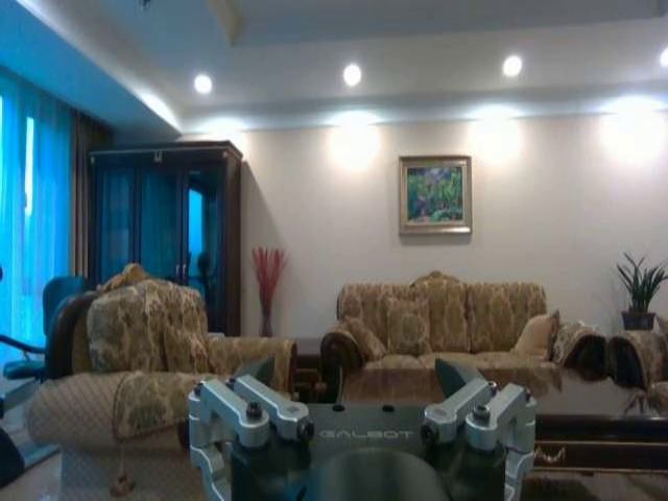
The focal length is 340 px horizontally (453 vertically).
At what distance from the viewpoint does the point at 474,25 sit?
2.734 metres

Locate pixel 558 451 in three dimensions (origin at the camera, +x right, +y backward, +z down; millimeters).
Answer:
(1023, -1563, 698)

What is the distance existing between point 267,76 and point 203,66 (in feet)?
1.968

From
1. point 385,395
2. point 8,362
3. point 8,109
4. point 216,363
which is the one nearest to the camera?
point 385,395

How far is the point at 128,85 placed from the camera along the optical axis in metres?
3.034

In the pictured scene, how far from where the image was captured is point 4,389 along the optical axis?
2226 mm

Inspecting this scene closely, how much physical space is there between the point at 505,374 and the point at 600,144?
8.492ft

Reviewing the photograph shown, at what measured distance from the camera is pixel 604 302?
348.0 cm

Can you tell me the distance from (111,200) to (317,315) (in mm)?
2367

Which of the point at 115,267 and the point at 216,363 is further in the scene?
the point at 115,267

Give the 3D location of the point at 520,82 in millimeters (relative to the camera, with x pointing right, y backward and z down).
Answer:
(1885, -3511, -1319)

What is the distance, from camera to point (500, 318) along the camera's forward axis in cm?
322.7

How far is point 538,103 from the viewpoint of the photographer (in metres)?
3.617

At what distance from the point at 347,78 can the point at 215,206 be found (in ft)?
5.447

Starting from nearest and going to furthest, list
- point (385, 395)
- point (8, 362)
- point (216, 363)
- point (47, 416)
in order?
point (47, 416)
point (385, 395)
point (216, 363)
point (8, 362)

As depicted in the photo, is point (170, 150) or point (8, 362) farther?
point (170, 150)

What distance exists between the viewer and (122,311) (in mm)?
1621

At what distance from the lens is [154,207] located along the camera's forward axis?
3520mm

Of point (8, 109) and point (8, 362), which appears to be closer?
point (8, 362)

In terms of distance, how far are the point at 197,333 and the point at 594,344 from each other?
9.630 feet

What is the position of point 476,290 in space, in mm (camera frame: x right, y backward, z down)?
(1357, -3342, 287)

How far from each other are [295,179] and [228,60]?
1128mm

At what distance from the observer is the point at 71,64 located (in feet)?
8.859
